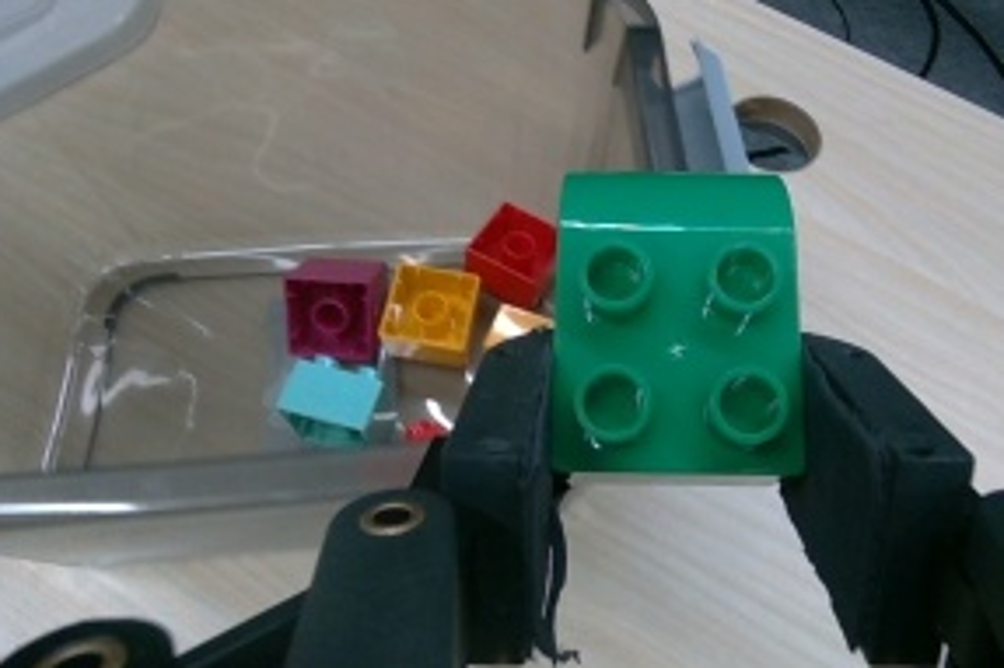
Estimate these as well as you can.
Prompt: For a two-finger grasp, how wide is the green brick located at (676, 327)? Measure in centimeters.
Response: 3.1 centimeters

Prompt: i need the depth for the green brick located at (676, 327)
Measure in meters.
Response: 0.097 meters

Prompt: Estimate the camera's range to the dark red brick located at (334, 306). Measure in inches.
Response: 11.5 inches

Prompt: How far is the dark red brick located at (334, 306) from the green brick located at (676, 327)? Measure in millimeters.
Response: 226 millimeters

